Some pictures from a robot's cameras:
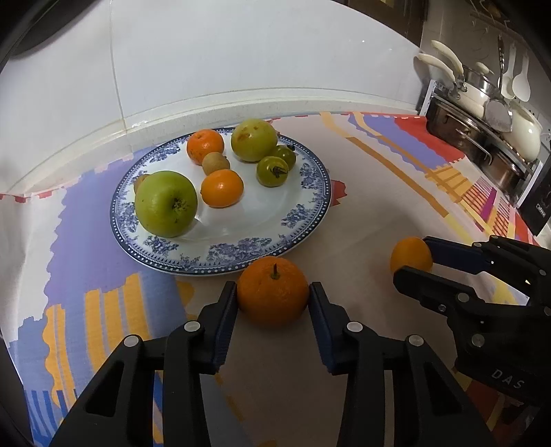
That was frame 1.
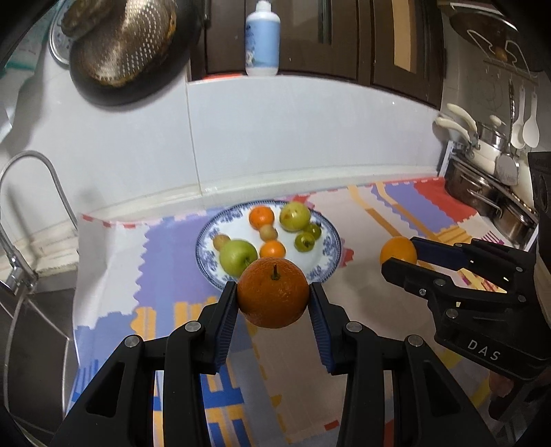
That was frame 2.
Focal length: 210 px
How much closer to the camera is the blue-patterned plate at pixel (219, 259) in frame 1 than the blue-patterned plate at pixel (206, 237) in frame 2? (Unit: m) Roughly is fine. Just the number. 0.19
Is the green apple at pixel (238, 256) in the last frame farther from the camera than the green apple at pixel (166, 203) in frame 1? yes
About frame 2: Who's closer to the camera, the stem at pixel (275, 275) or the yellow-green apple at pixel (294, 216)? stem
